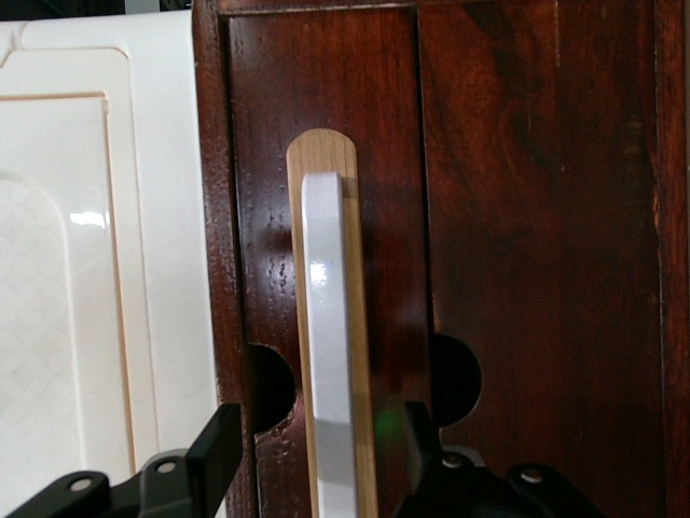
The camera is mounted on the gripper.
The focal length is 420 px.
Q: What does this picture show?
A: Two black gripper fingers reach toward a white bar on a tan backing, in front of dark reddish-brown wooden panels with a cream-coloured panel to the left.
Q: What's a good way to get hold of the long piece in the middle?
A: Close the jaws around its sides.
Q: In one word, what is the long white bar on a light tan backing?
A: Handle
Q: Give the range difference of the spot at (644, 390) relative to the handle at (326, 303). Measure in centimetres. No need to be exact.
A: Roughly 3 cm farther from the camera.
